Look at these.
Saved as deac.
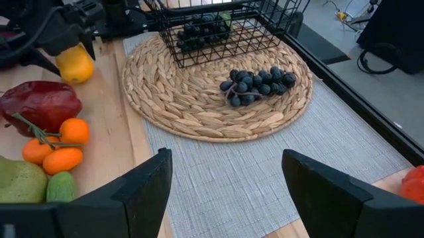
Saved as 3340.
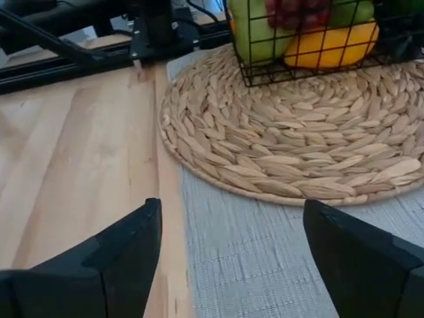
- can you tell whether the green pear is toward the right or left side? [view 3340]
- right
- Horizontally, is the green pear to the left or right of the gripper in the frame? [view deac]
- left
